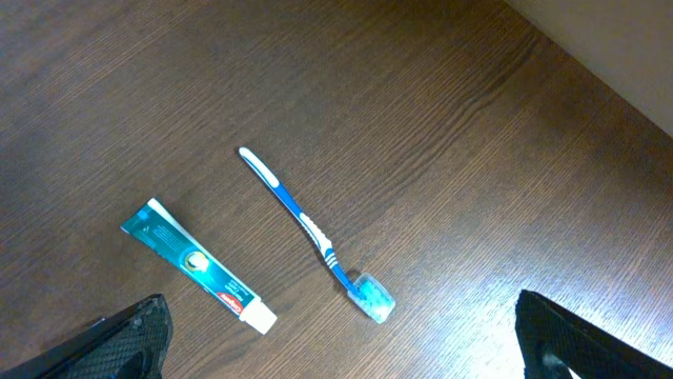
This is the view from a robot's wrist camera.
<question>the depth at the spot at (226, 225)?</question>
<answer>29.3 centimetres</answer>
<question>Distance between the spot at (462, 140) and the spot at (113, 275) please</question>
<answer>32.9 centimetres</answer>
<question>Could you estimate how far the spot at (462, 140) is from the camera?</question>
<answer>32.6 centimetres</answer>
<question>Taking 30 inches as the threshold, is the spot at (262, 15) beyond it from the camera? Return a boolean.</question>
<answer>false</answer>
